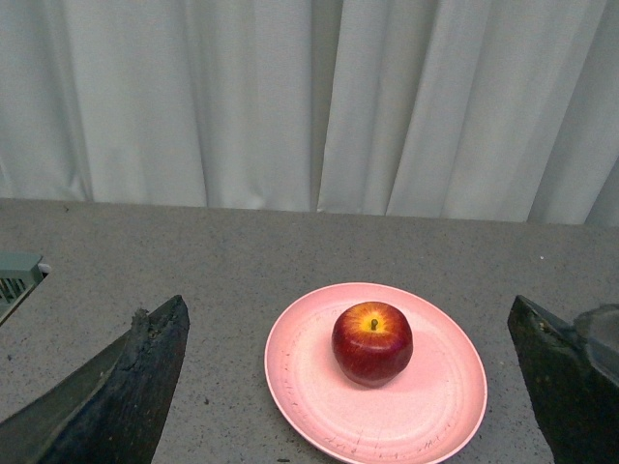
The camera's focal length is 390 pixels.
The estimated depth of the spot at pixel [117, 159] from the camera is 0.660 m.
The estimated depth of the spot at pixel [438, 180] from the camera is 0.673 m.
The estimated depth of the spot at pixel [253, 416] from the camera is 0.368 m.
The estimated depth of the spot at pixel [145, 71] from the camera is 0.573 m.
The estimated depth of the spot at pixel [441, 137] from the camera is 0.628 m.
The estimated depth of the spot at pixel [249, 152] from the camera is 0.655 m.
